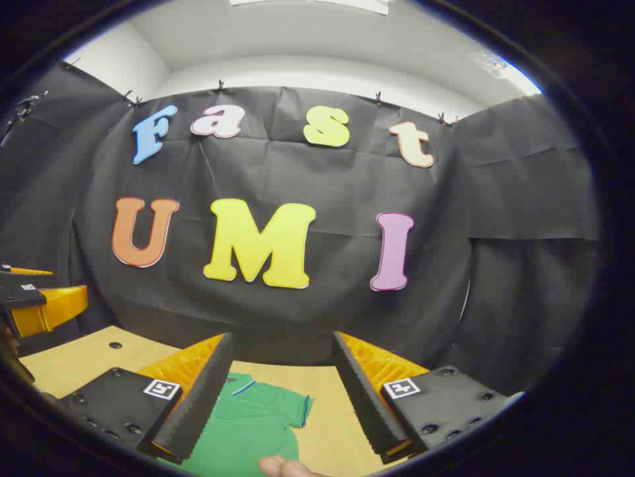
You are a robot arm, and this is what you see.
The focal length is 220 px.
* **point 250,375 range from camera:** 54.3 cm
* **distance from camera to point 232,189:** 66.7 cm
* **Euclidean point 273,334–point 372,278:** 39.9 cm
